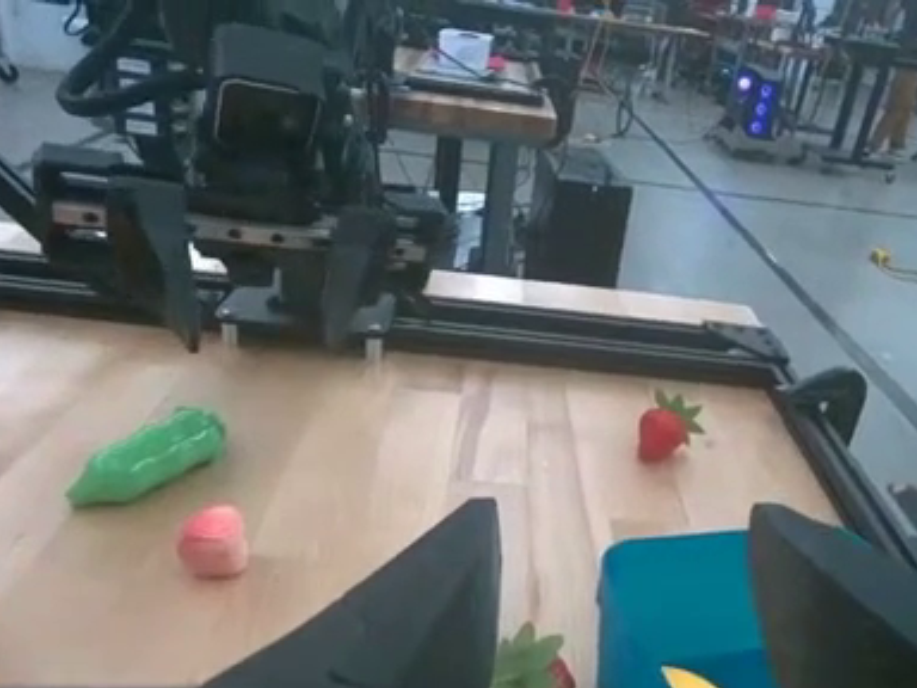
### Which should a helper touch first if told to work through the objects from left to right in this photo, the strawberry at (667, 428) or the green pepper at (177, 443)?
the green pepper

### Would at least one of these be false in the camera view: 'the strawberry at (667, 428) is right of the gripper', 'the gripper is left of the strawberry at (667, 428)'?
no

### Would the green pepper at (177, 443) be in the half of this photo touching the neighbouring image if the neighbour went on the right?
no

